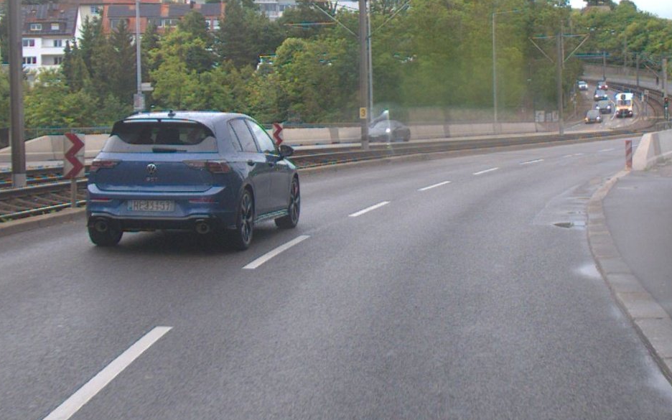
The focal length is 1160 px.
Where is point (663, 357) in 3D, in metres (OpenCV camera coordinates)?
(2.12, 0.91, 7.54)

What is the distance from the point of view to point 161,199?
453 inches

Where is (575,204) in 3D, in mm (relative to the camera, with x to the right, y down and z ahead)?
(3850, -87, 18635)

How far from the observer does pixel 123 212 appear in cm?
1151

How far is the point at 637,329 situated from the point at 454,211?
9.29 metres

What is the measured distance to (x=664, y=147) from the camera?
3401 cm

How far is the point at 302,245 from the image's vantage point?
1284cm

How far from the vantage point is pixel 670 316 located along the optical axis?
853 cm

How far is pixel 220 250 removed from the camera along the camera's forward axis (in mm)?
12222

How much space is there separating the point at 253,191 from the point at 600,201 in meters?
7.60

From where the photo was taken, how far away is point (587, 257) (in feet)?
39.3

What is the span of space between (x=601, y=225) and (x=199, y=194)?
18.4ft

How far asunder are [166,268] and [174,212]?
61 cm

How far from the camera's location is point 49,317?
8616 mm

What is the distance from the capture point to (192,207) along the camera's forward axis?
11.5m

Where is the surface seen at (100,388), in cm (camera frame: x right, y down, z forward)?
(-131, 94, 655)

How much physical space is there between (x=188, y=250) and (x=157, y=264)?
3.35 ft
